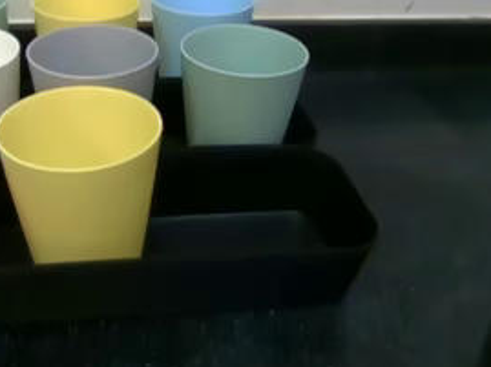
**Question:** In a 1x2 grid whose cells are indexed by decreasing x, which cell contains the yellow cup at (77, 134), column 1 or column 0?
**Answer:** column 1

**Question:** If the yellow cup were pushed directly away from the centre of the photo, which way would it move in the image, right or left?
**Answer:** left

